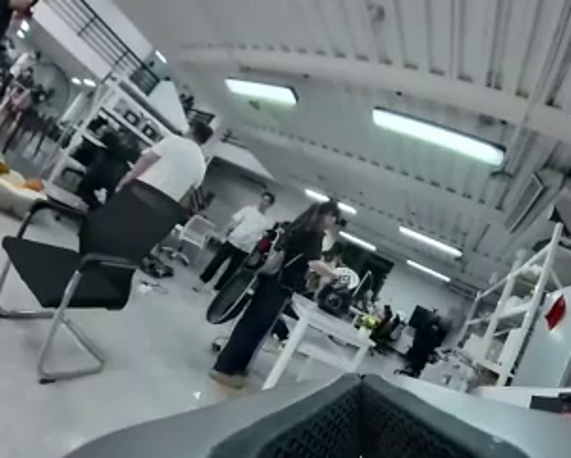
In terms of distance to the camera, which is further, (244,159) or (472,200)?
(244,159)

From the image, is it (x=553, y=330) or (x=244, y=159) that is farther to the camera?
(x=244, y=159)

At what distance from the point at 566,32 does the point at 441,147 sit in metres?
1.875

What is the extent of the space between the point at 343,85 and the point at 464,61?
1.397 metres

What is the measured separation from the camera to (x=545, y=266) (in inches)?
48.84

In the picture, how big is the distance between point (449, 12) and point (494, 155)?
1.131 metres

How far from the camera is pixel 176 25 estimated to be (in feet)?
11.447

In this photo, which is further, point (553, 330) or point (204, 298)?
point (204, 298)

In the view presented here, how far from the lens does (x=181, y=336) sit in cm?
234.1

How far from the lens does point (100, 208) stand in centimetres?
154.5

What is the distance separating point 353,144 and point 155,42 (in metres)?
3.696

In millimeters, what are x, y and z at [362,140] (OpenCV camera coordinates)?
(1016, -1222, 3695)

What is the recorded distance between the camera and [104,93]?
11.445ft

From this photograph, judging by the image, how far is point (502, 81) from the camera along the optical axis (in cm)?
161.3

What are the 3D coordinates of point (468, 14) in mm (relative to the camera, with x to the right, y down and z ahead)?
(1107, -1448, 1356)

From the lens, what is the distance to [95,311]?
189.8 cm

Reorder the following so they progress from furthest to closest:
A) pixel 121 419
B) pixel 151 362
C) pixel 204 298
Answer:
pixel 204 298, pixel 151 362, pixel 121 419

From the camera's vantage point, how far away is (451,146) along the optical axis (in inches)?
81.07

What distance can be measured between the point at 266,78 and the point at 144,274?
284.2cm

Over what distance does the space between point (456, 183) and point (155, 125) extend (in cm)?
431.4

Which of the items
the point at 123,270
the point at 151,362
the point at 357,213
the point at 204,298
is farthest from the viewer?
the point at 357,213

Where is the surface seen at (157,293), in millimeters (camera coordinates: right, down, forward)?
(-1358, 656, 2967)

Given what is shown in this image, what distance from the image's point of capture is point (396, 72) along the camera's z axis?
7.068ft
